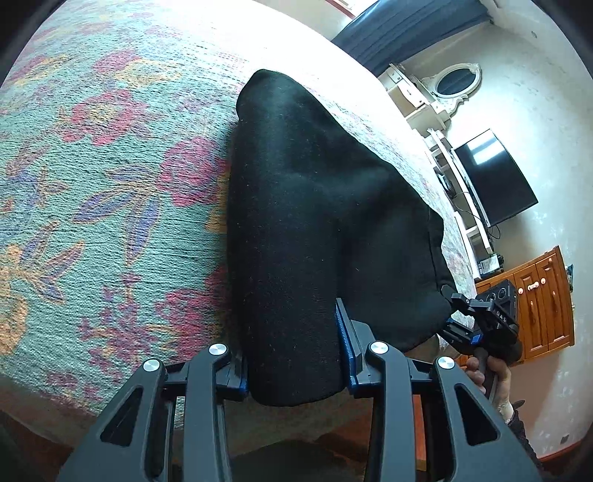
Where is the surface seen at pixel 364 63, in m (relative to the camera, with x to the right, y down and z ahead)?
(0.906, -2.511, 2.257)

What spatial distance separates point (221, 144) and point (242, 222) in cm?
9.9

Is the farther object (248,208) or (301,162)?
(301,162)

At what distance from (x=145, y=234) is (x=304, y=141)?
0.121 meters

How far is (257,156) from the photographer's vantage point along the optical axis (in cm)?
12.1

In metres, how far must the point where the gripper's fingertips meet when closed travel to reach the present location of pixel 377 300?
0.078

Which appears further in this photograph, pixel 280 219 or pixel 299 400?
pixel 280 219

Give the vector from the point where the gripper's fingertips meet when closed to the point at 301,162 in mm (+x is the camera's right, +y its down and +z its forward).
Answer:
(2, -89, 8)

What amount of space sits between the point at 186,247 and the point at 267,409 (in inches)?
4.34

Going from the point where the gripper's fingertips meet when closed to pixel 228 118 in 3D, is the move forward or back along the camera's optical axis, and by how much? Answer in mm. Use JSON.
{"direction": "forward", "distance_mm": 53}

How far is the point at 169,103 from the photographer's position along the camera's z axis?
5.85 inches

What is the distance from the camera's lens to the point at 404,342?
174mm

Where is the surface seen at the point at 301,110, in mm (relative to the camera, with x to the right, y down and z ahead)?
(2, -107, 155)

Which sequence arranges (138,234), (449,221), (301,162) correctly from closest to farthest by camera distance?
1. (138,234)
2. (301,162)
3. (449,221)

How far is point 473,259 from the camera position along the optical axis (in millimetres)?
1493

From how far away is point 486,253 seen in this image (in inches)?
58.32

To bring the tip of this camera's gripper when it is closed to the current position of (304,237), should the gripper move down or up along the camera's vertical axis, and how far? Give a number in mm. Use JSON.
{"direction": "up", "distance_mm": 40}

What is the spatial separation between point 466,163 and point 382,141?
1.762 meters

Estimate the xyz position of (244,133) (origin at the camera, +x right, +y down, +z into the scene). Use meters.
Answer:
(-0.035, -0.074, 0.132)

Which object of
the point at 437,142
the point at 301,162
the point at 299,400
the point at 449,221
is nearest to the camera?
the point at 299,400

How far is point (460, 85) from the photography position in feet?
5.559

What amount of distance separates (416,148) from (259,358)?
95.1 centimetres

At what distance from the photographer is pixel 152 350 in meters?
0.089

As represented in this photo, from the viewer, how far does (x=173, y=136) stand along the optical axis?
140 millimetres

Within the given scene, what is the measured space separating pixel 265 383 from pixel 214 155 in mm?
158

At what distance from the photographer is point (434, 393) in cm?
5.7
